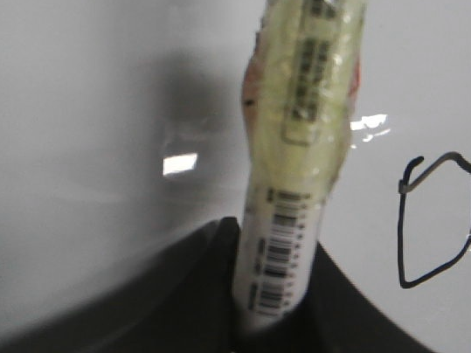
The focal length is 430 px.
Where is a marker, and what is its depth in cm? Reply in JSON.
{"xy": [308, 108], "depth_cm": 7.4}
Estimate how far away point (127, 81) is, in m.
0.10
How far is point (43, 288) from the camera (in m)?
0.10
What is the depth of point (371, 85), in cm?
14.8
